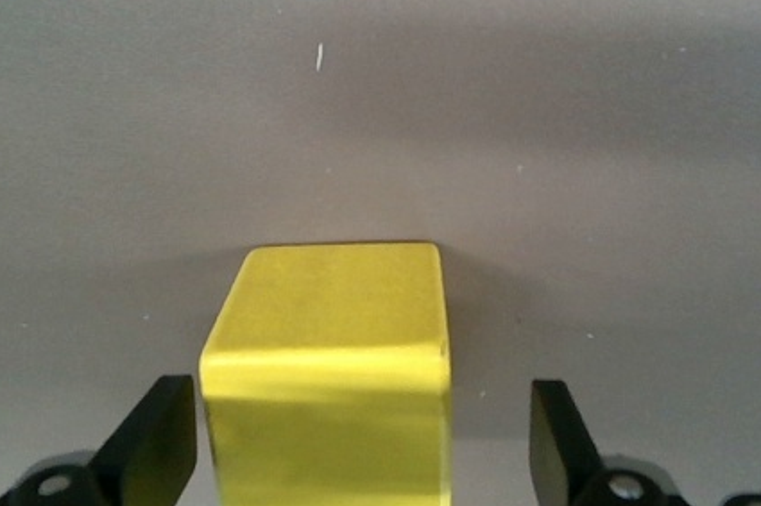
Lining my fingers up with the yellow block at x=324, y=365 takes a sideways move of 7 mm left.
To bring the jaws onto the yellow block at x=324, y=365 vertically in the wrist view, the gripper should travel 21 mm up.
